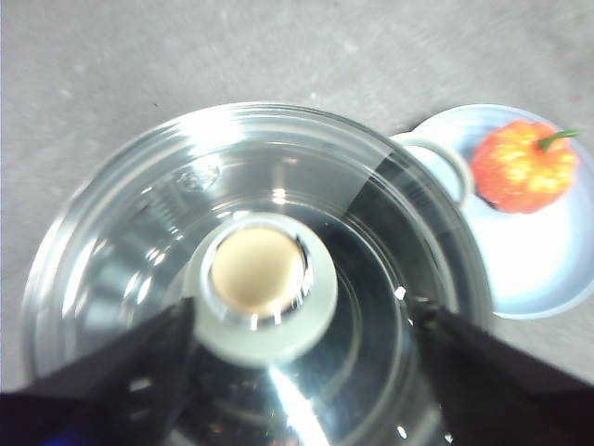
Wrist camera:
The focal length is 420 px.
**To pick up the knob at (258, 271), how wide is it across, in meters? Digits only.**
0.040

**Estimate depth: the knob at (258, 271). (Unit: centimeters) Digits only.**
17.8

